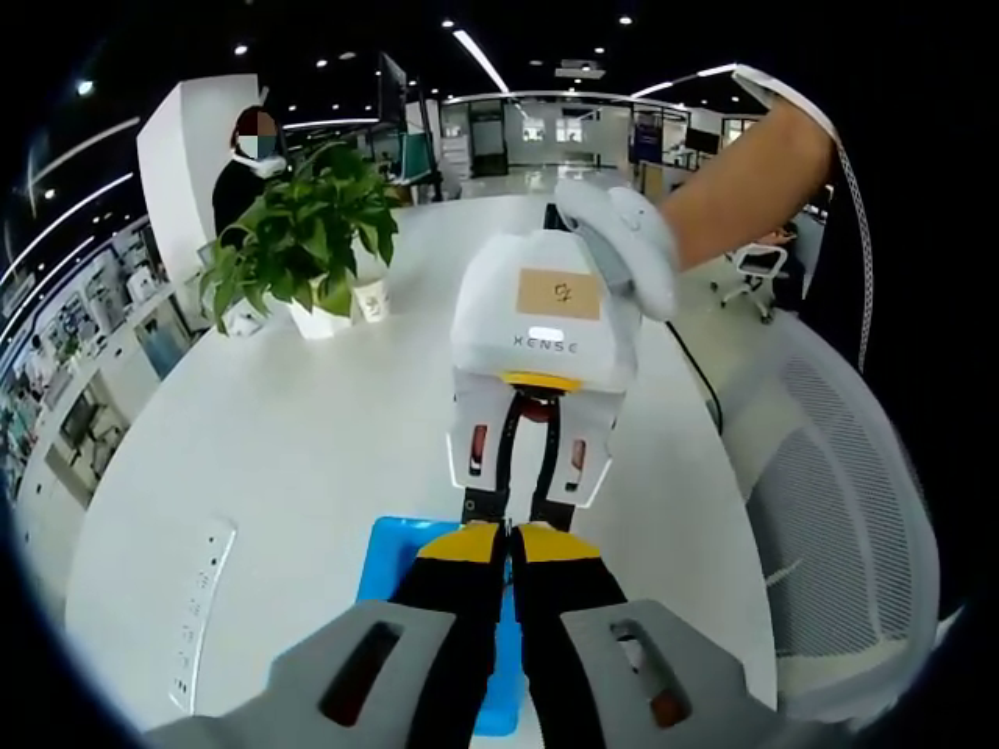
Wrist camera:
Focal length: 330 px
How far away does the tan square sticker sit from the point where this was shot?
9.9 centimeters.
distance camera the blue container
25.2 centimeters.
What would the tan square sticker measure tip to tip?
2.6 centimeters.
Please report the distance between the lens and the potted plant at x=309, y=264.
43.5 centimeters.
